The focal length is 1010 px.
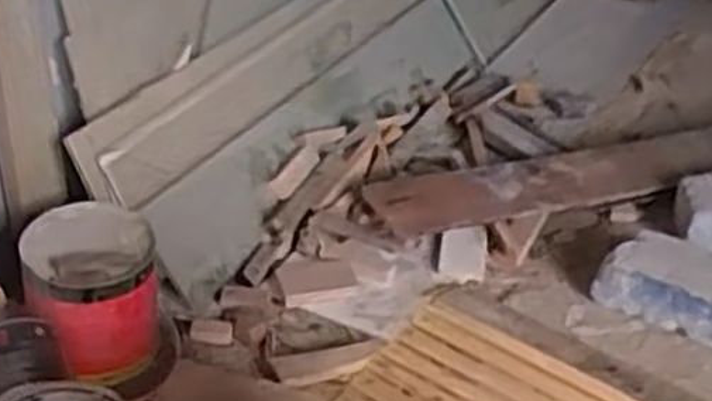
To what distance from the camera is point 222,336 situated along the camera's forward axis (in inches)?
47.89

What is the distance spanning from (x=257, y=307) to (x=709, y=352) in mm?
539

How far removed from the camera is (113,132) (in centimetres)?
121.5

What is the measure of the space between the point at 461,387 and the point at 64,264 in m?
0.540

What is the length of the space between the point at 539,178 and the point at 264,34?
0.444m

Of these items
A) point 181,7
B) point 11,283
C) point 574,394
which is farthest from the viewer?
point 181,7

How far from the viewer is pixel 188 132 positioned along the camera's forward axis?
130.9 centimetres

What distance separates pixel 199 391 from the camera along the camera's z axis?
111.5cm

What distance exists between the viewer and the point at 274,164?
140.4 centimetres

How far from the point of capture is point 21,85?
1152 millimetres

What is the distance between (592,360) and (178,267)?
0.643 meters

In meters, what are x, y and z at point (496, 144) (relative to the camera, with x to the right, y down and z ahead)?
(0.212, -0.084, 1.597)

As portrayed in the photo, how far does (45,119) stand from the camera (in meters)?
1.177

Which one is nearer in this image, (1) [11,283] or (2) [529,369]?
(2) [529,369]

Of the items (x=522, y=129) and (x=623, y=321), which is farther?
(x=522, y=129)

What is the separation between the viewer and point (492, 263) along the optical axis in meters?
1.364

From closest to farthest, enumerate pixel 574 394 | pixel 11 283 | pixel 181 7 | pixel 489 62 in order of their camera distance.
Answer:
pixel 574 394 < pixel 11 283 < pixel 181 7 < pixel 489 62

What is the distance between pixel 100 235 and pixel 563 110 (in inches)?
33.86

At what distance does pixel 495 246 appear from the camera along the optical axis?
54.61 inches

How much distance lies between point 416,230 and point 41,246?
20.62 inches

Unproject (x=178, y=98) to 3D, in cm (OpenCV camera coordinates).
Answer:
(-23.4, -13.5, 131.7)

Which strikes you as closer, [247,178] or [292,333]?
[292,333]

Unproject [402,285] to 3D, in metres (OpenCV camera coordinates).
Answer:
(0.059, 0.112, 1.332)
